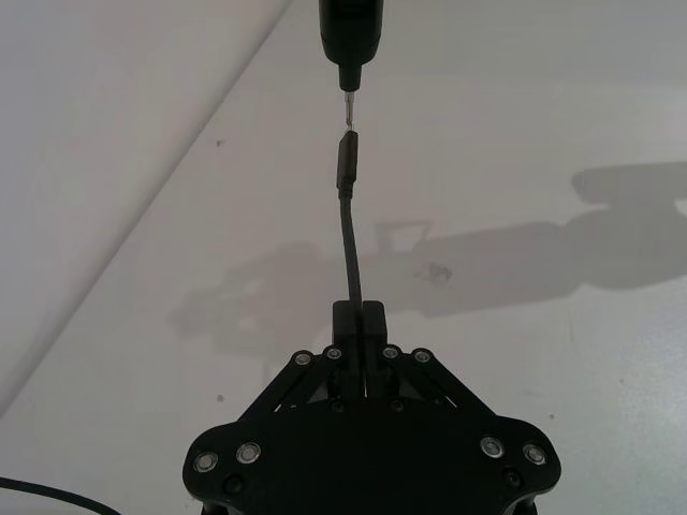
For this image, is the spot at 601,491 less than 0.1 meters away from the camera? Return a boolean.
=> false
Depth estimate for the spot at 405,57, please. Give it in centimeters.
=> about 50.9 centimeters
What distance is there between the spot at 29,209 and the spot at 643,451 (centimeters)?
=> about 48.0 centimeters
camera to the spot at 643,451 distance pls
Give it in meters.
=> about 0.240 meters
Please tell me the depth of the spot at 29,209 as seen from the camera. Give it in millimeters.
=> about 357 millimeters
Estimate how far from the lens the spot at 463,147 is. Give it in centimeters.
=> about 40.7 centimeters
